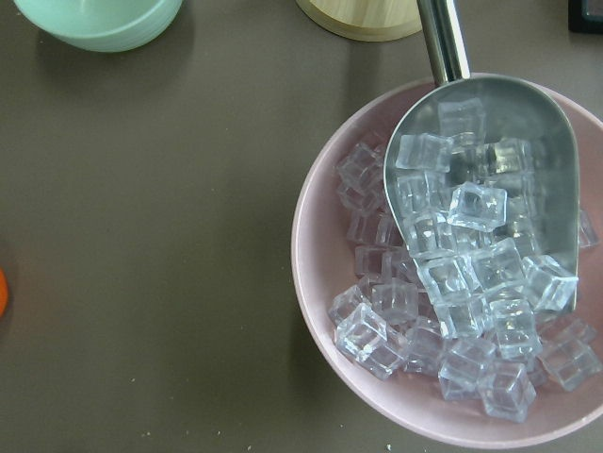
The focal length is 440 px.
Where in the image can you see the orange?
[3,288]

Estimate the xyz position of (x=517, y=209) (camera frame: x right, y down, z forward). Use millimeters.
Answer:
(120, -8, 242)

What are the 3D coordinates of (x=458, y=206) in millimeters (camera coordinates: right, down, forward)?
(85, -10, 239)

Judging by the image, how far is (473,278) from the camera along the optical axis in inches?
9.31

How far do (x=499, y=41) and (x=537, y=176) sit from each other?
17.0 cm

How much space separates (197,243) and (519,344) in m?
0.23

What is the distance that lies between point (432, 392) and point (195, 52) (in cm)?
31.6

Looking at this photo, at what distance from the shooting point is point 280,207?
1.118ft

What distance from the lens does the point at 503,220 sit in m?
0.23

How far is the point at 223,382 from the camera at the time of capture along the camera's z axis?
32.0 cm

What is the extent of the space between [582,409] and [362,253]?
5.97 inches

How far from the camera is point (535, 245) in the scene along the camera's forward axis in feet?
0.80

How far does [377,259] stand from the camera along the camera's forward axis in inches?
11.73

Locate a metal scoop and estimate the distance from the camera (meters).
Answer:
(528,152), 0.245 meters

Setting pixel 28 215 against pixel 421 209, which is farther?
pixel 28 215

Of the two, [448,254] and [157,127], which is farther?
[157,127]

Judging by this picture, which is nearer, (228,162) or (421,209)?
(421,209)

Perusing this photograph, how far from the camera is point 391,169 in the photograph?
9.57 inches

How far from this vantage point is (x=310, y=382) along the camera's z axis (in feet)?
1.04
